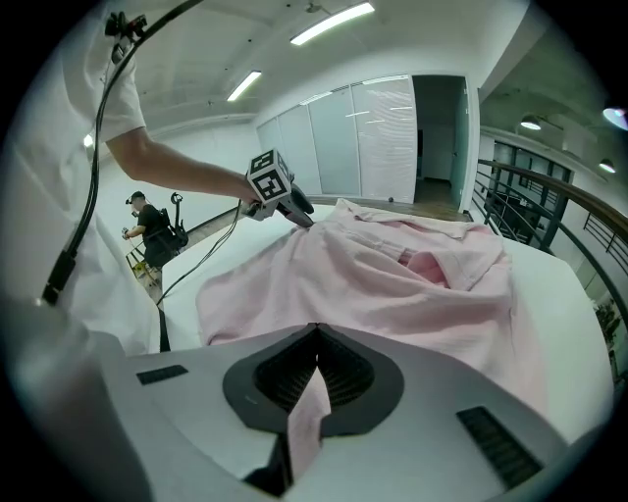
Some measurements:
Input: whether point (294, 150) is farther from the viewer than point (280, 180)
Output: yep
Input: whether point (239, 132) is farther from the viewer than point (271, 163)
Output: yep
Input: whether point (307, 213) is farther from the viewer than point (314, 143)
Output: nope
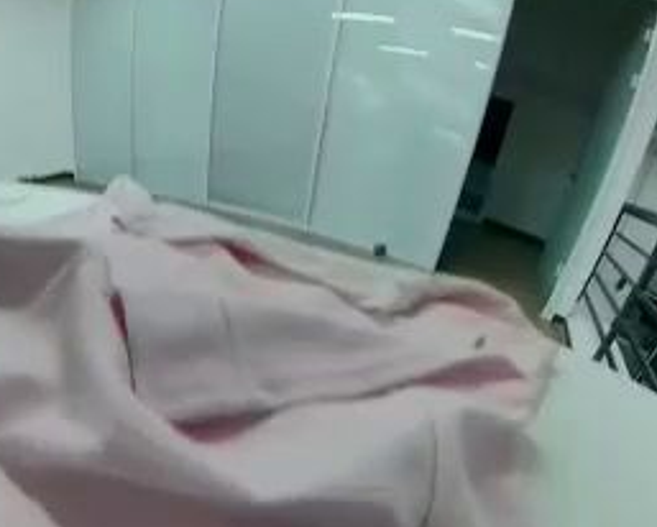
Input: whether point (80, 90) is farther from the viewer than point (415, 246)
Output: yep
